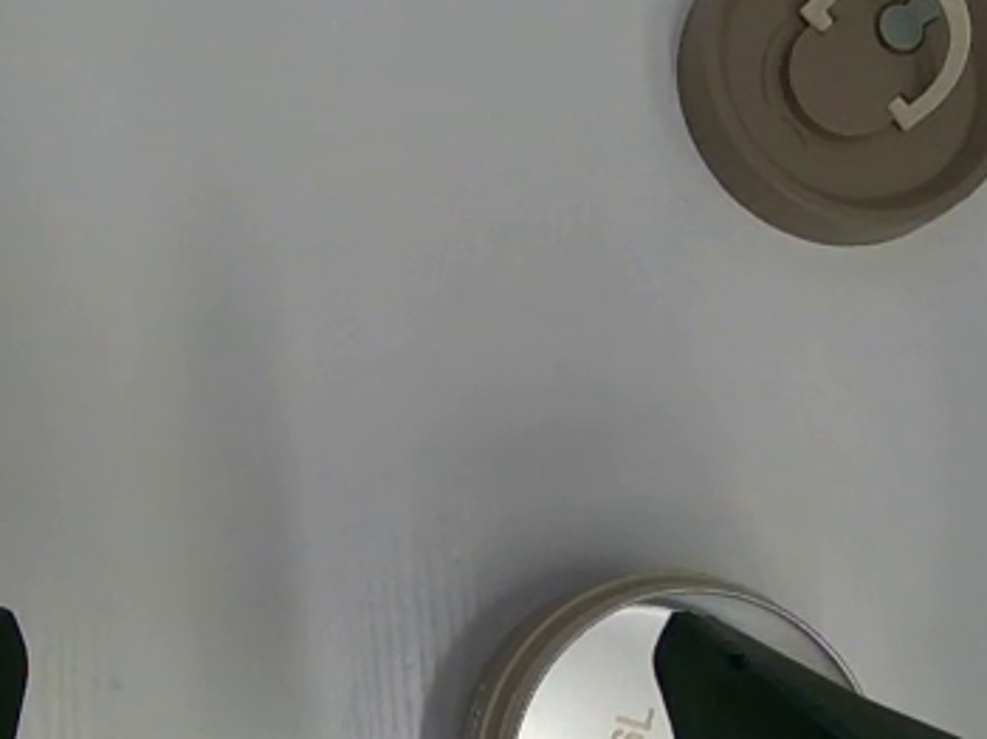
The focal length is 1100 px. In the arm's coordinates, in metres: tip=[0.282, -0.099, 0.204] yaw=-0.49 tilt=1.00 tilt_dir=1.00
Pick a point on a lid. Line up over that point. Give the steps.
Lid: pixel (850, 63)
Where the gripper would land: (275, 643)
Offset right in the image ≈ 0.186 m
Offset up in the image ≈ 0.193 m
Image right, in the arm's axes = (cos(yaw), sin(yaw)) = (cos(-0.49), sin(-0.49)) = (0.882, -0.471)
Image up, in the arm's axes = (-sin(yaw), cos(yaw)) = (0.471, 0.882)
Move = offset right × image right + offset up × image up = 0.186 × (0.882, -0.471) + 0.193 × (0.471, 0.882) = (0.255, 0.083) m
New position = tip + move = (0.282, -0.099) + (0.255, 0.083) = (0.537, -0.016) m
Length of the move = √(0.255² + 0.083²) = 0.268 m
Lined up before the move (within 0.02 m)? 0.268 ≥ 0.02, so no
